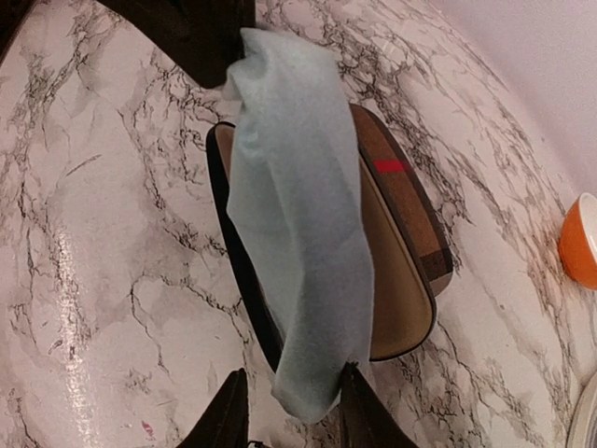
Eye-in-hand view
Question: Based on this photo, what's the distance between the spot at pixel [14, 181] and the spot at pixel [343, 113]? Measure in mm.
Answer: 238 mm

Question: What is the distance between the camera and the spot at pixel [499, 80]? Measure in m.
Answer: 0.434 m

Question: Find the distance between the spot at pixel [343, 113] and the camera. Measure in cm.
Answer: 6.5 cm

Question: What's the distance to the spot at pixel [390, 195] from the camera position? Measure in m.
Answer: 0.175 m

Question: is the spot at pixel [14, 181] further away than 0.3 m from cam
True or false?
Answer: false

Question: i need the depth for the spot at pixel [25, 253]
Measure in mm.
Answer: 157 mm

